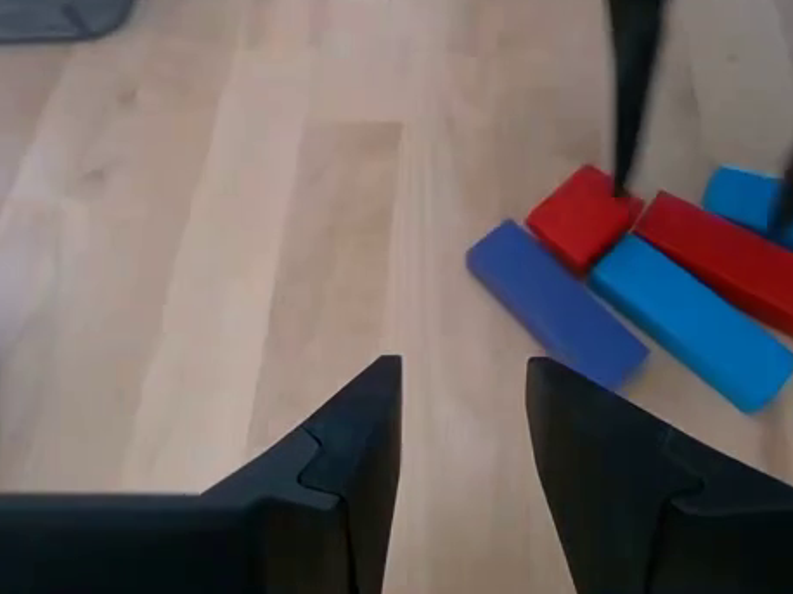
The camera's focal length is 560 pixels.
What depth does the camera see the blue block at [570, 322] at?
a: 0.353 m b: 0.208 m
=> b
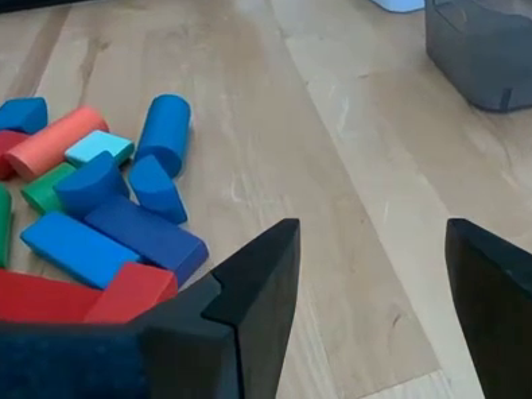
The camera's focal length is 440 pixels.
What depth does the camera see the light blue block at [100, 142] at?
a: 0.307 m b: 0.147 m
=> a
